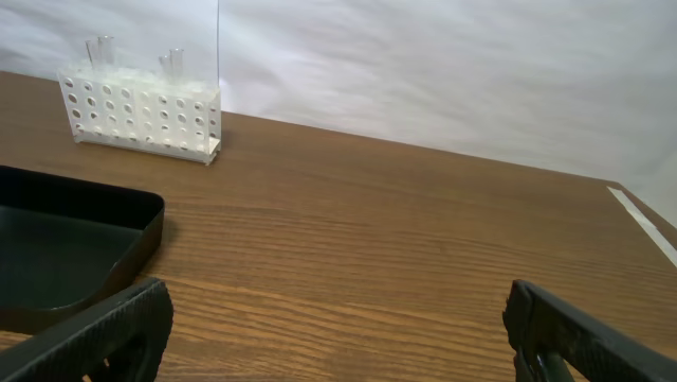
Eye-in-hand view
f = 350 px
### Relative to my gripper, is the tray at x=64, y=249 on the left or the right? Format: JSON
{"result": "left"}

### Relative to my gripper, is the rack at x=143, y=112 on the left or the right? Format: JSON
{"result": "left"}

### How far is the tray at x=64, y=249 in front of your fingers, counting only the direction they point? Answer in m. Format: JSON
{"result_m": 0.163}

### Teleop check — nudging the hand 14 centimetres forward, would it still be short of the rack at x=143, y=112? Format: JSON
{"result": true}

